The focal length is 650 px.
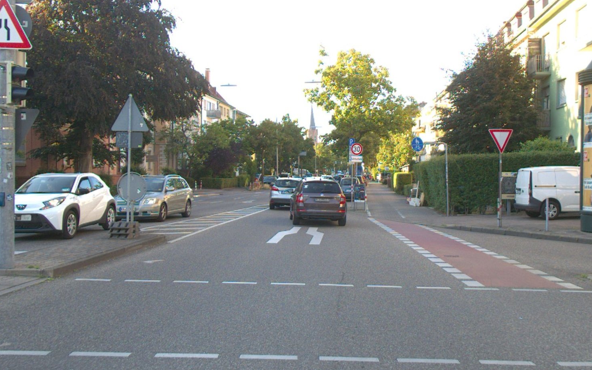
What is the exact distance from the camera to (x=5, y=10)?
949cm

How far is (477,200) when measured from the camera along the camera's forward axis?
87.6 feet

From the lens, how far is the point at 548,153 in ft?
86.6

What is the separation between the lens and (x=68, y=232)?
15.3m

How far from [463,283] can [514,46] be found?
3098 cm

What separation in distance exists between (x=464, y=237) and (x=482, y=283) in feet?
27.3

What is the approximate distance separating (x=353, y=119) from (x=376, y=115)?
7.55 feet

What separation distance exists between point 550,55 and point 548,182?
16322 mm

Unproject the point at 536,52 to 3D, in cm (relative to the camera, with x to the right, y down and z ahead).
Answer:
(1452, -764, 3843)

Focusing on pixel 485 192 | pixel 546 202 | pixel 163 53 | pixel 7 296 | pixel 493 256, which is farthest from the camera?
pixel 163 53

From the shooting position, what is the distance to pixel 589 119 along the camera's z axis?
59.2 ft

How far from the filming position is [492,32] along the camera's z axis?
38.2 m

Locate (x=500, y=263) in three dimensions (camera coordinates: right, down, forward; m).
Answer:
(3.89, 1.42, 12.21)

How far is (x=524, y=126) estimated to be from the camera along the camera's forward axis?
117 feet

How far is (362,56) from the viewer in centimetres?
4828

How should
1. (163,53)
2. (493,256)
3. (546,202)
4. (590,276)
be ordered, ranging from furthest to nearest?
1. (163,53)
2. (546,202)
3. (493,256)
4. (590,276)

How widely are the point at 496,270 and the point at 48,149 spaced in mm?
36443

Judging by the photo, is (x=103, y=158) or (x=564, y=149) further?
(x=103, y=158)

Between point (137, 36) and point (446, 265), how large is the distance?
32.7 m

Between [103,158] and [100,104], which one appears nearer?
[100,104]

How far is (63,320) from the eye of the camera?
6945 mm

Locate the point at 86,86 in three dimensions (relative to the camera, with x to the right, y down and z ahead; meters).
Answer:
(-12.58, -5.69, 39.50)

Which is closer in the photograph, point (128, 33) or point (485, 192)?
point (485, 192)
